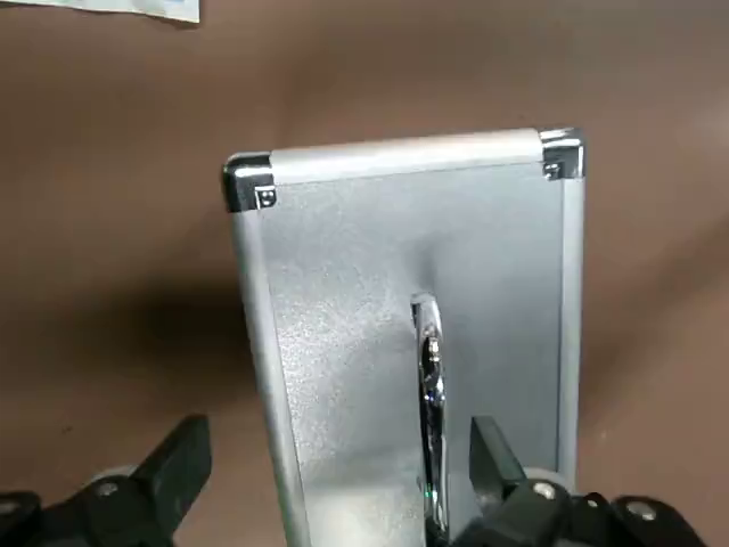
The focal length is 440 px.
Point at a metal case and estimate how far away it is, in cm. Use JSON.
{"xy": [464, 219], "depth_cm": 19.2}
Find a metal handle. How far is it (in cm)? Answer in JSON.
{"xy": [426, 313], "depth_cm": 19.2}
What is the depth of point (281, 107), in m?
0.317
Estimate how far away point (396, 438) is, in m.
0.220
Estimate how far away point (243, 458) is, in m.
0.385
